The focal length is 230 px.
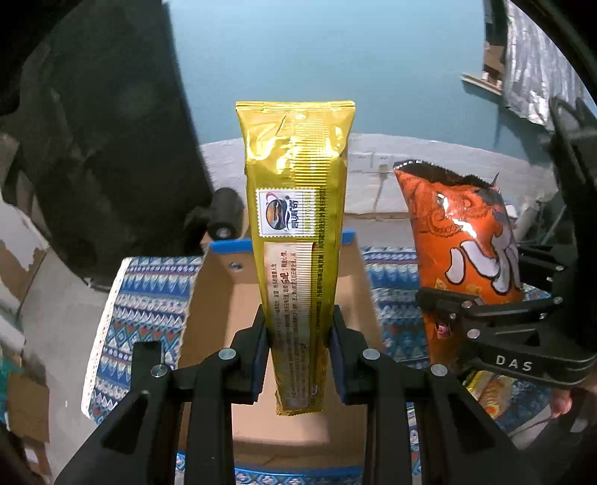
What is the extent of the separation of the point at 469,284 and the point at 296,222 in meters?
0.11

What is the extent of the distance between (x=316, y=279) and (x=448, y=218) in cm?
9.9

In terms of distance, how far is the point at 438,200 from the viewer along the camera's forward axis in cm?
12.5

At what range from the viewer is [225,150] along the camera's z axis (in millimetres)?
796

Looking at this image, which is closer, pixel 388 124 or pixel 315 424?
pixel 315 424

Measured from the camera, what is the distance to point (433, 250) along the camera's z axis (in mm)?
129

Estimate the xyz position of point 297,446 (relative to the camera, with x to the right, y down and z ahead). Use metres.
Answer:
(0.000, 0.265, 0.228)

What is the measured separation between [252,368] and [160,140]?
0.70m

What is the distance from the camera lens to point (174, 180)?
0.64 meters

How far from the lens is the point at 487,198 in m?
0.11

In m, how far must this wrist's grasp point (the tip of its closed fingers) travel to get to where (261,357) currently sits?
0.05

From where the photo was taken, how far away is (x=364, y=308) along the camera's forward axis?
27.7 cm

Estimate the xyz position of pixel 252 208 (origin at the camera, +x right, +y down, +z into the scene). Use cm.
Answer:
(-1.5, -1.5, 7.6)

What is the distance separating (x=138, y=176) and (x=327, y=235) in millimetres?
611

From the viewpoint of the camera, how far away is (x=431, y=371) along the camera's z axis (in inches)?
2.51

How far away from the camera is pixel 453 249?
11.7 centimetres

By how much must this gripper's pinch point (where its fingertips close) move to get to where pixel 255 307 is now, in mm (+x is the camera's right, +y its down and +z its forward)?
(-71, 63, 254)

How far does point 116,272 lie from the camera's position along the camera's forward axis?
53.7cm

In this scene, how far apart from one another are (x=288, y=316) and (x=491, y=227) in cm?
13.3

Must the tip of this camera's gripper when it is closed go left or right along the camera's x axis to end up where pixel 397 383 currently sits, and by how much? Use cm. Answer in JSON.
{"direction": "right", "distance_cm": 3.2}

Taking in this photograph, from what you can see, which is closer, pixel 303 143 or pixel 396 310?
pixel 303 143

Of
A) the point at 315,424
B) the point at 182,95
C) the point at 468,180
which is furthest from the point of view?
the point at 182,95

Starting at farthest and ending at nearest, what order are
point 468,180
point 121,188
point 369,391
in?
point 121,188
point 468,180
point 369,391

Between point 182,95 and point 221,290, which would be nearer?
point 221,290

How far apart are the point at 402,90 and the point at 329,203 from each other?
827 mm

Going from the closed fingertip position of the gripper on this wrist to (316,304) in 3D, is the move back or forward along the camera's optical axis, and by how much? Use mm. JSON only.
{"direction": "back", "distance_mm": 38}

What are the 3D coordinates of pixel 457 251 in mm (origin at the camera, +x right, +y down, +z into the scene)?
(98, 0, 116)
